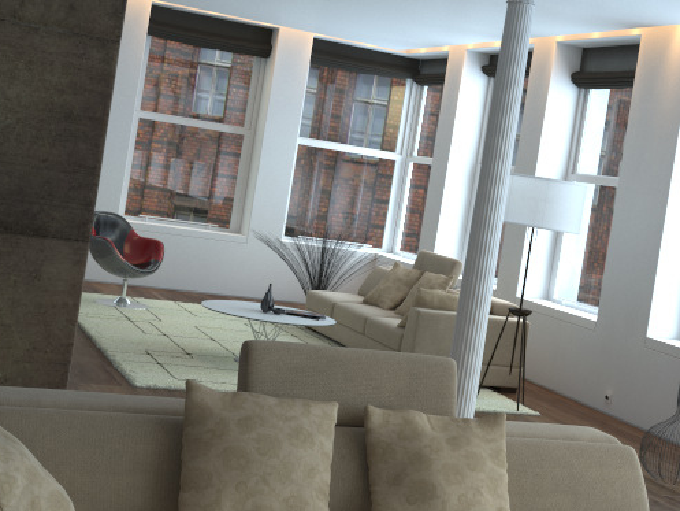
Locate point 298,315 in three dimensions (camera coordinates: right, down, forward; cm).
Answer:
(-31, 45, 926)

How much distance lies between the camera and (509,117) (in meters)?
6.53

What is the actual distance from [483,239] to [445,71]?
727cm

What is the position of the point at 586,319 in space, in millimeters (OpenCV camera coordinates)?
(2004, 524, 9791)

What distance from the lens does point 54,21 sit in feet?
19.5

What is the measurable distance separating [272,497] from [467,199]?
9.15 m

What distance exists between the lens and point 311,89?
45.7 feet

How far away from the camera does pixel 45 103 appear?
599 cm

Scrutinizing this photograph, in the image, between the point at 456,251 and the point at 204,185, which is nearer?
the point at 456,251

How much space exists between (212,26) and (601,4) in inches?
233

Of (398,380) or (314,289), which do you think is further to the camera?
(314,289)

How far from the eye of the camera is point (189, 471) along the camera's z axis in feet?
12.3

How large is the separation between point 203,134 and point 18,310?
25.0ft

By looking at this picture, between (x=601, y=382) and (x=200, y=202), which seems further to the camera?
(x=200, y=202)

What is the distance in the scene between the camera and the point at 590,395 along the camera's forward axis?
31.5 ft

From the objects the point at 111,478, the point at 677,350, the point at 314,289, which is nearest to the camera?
the point at 111,478

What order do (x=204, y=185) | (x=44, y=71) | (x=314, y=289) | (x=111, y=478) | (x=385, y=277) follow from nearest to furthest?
(x=111, y=478), (x=44, y=71), (x=385, y=277), (x=314, y=289), (x=204, y=185)

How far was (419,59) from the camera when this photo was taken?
46.7 feet

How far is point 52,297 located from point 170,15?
7595 millimetres

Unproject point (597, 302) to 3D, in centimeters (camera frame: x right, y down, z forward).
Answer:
(220, 40, 1026)

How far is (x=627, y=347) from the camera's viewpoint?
9.21 m

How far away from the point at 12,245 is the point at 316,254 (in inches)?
311

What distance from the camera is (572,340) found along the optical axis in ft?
32.6
